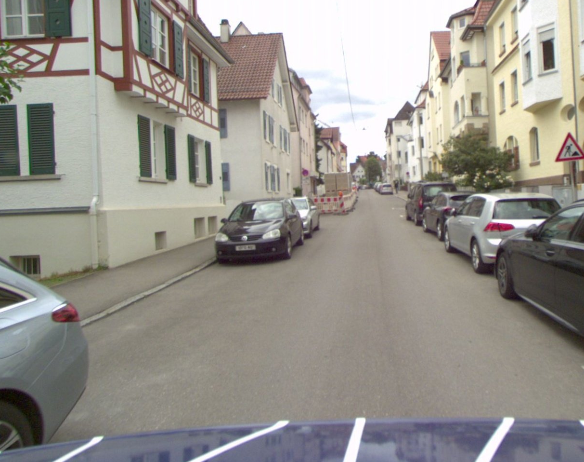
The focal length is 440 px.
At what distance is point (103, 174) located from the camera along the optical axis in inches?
434

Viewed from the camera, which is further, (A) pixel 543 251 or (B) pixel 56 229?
(B) pixel 56 229

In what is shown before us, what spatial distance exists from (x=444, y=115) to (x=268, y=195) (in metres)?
23.4

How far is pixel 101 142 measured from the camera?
1099 cm

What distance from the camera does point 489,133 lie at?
86.4ft

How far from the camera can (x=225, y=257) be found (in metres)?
10.2

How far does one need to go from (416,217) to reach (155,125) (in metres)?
10.3

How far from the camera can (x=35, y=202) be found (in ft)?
34.7

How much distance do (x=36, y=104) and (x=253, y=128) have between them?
14.9 meters

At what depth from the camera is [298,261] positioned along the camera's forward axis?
1111 centimetres

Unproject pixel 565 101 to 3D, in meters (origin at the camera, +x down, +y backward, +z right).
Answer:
(-4.80, -14.77, 10.30)

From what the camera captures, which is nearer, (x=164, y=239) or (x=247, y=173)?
(x=164, y=239)

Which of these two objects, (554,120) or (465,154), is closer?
(554,120)

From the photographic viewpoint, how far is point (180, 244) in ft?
45.8

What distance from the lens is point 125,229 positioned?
1102 cm

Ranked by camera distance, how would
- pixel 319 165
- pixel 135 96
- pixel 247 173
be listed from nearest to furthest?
1. pixel 135 96
2. pixel 247 173
3. pixel 319 165

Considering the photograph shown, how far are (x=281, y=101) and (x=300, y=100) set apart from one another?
8.45 metres

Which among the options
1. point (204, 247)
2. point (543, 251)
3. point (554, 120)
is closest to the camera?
point (543, 251)

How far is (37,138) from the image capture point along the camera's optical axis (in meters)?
10.5

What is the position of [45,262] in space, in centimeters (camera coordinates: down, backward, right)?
(63, -1043, -515)

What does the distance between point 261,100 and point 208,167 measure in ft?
28.9

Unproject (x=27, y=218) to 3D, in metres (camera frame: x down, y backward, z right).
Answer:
(-0.31, -10.49, -5.56)

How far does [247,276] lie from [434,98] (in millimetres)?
40937
